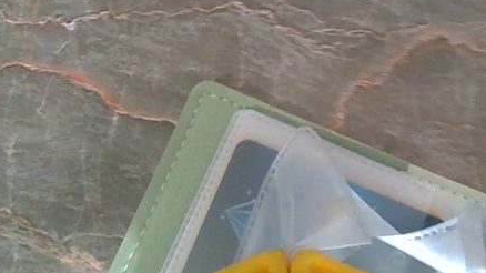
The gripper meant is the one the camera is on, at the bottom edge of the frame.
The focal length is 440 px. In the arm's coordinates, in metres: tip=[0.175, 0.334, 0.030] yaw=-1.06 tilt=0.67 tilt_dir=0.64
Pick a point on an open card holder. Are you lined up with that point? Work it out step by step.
Open card holder: pixel (171, 190)
Spot straight below the gripper: (300, 261)
Error right in the picture ~ -0.034 m
Error up in the picture ~ 0.018 m
Picture right, in the arm's axes = (cos(yaw), sin(yaw)) = (cos(-1.06), sin(-1.06)) = (0.489, -0.872)
Picture up, in the arm's axes = (-sin(yaw), cos(yaw)) = (0.872, 0.489)
Move = error right * picture right + error up * picture up = -0.034 * (0.489, -0.872) + 0.018 * (0.872, 0.489) = (-0.001, 0.038) m
Goal = tip + move = (0.175, 0.334) + (-0.001, 0.038) = (0.174, 0.372) m
Length of the move = sqrt((-0.001)**2 + 0.038**2) = 0.038 m
Lined up (within 0.02 m)? 0.038 >= 0.02, so no
